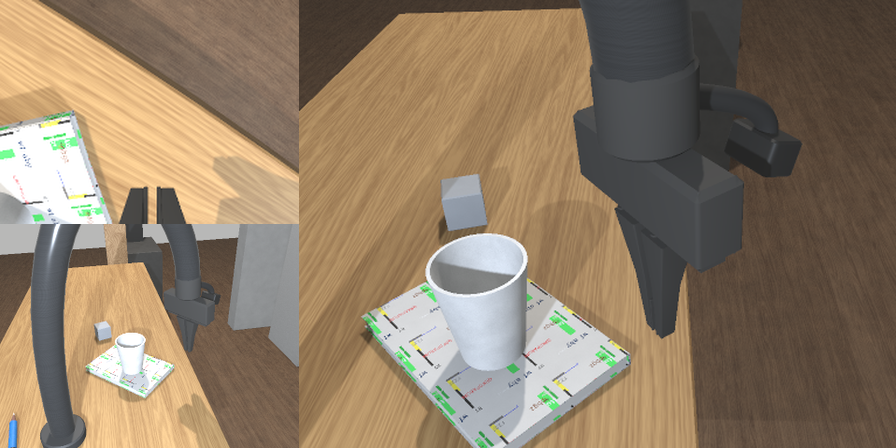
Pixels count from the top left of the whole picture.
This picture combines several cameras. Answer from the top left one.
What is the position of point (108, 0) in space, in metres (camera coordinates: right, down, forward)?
(-0.134, -0.363, 0.905)

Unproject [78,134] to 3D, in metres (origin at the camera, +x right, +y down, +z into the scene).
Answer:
(-0.050, 0.016, 0.200)

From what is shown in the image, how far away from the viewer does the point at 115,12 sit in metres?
0.919

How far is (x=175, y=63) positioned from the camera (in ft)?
3.211

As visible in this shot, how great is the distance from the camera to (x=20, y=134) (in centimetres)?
18.7

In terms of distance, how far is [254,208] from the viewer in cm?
22.6

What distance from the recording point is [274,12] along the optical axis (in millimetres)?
918

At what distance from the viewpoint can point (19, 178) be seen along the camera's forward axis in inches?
7.82

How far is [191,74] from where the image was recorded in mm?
991

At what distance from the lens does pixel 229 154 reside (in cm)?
20.8

